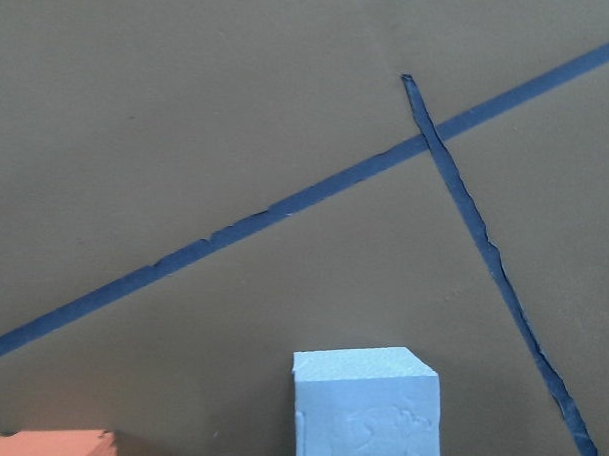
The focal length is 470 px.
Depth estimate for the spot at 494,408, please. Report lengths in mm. 248
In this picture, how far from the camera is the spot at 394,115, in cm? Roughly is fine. 26
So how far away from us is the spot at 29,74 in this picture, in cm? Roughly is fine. 25
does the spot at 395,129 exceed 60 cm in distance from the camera no
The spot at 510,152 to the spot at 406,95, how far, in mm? 65
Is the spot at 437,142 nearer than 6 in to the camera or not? no
